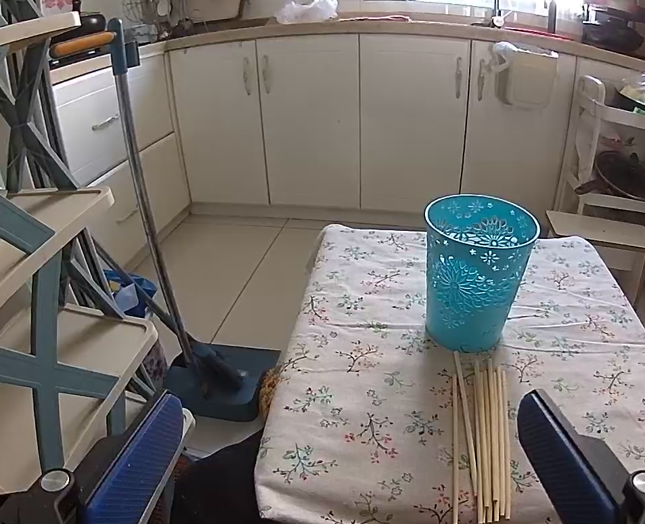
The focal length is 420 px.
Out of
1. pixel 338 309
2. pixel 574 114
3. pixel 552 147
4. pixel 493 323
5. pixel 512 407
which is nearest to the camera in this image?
pixel 512 407

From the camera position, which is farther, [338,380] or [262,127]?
[262,127]

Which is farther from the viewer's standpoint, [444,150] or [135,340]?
[444,150]

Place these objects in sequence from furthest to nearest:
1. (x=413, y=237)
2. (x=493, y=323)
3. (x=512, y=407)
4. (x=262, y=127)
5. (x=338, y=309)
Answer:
(x=262, y=127) > (x=413, y=237) > (x=338, y=309) > (x=493, y=323) > (x=512, y=407)

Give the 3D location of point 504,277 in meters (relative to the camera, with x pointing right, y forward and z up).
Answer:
(0.191, 0.408, -0.015)

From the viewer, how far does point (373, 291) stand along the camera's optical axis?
0.59m

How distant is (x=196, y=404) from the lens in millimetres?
897

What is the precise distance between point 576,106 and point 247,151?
1221mm

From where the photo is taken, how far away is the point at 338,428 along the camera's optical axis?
395 mm

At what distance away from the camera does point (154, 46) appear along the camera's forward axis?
51.74 inches

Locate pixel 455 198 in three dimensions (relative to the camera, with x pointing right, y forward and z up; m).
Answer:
(0.163, 0.489, 0.079)

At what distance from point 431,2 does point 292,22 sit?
29.23 inches

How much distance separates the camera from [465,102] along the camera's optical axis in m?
1.27

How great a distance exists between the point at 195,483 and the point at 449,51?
1.35 metres

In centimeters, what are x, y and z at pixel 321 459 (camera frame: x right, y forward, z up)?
(-0.3, 36.3, -18.6)

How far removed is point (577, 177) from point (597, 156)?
10.8 centimetres

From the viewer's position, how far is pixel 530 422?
10.1cm

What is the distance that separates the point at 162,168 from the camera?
4.988 feet

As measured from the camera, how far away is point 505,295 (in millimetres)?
427

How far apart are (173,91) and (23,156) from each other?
1298 millimetres

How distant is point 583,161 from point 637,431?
1.10m

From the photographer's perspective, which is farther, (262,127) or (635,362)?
(262,127)

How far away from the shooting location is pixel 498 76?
115.7 centimetres
